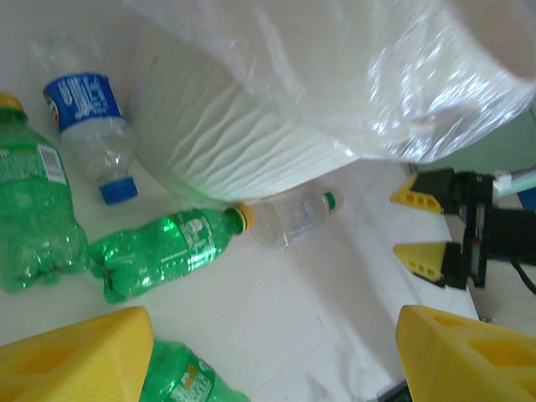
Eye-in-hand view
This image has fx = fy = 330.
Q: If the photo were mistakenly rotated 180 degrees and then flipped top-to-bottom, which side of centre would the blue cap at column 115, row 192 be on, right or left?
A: right
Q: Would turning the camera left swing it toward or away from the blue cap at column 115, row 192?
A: toward
